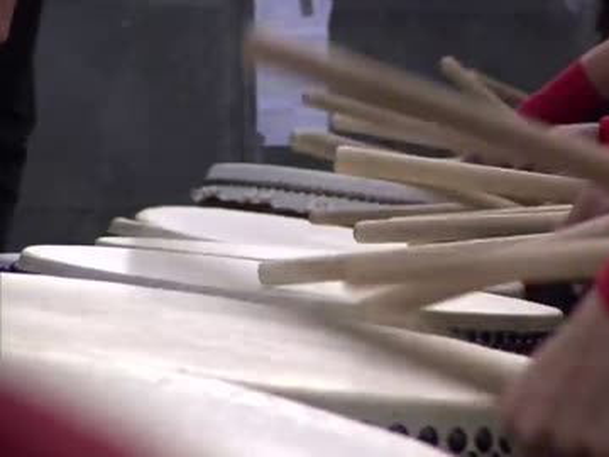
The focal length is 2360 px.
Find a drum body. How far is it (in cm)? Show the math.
Pixel: (246, 286)
Endpoints: (22, 256), (550, 327)
Size in pixels = sqrt((550 - 22)^2 + (327 - 256)^2) = 533 px
Real size: about 52.4 cm
Distance from the camera = focal length * real size / size in pixels = 2360 * 52.4 / 533 = 232.0 cm
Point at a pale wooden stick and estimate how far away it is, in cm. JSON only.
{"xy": [457, 115], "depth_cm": 153.4}
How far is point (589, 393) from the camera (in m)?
1.513
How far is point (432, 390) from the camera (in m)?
1.923
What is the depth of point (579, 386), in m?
1.517
